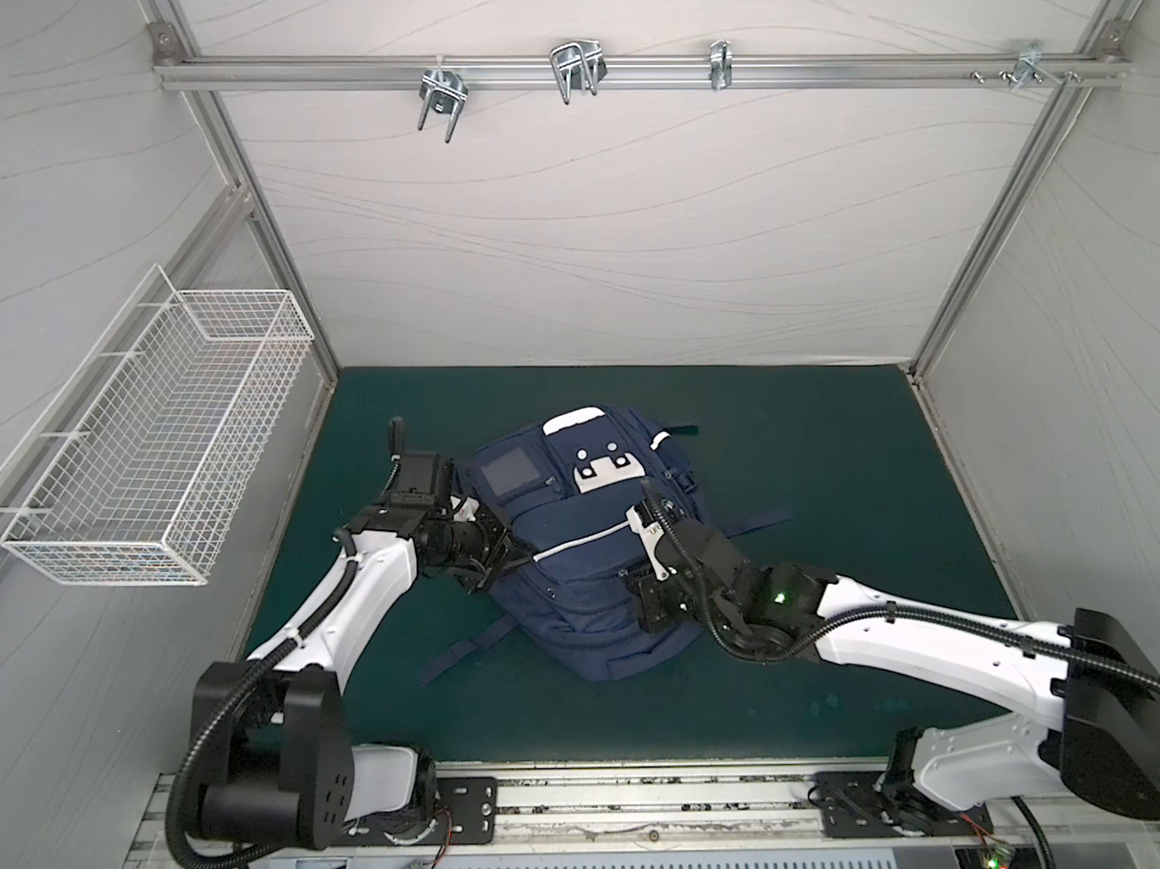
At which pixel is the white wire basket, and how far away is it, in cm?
(194, 381), 77.6 cm
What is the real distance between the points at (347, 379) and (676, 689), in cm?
86.3
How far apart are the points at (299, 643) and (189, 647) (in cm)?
52.0
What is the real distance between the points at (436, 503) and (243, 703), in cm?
28.7
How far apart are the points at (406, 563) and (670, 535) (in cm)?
25.4
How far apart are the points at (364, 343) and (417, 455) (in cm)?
61.0
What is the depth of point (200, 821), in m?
0.417
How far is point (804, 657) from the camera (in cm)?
56.0
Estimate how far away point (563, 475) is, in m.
0.984
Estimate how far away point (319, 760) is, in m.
0.414
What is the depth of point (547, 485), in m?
0.967
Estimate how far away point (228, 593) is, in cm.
92.6
